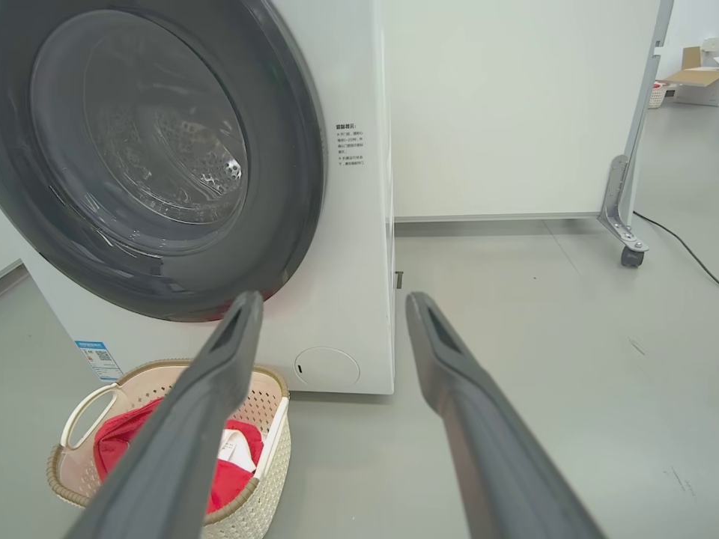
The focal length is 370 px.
Distance of pixel (x=475, y=253) from camera < 2000 mm? yes
I need the actual distance from pixel (x=703, y=232) to pixel (x=164, y=263), not the on-screen one. 1362 mm
Which of the two, pixel (x=571, y=69) or pixel (x=325, y=166), is further from the camera? pixel (x=571, y=69)
Please compute the straight-line distance between pixel (x=475, y=253) and pixel (x=571, y=69). 477 mm
is pixel (x=186, y=67) closer than 200 mm to the camera no
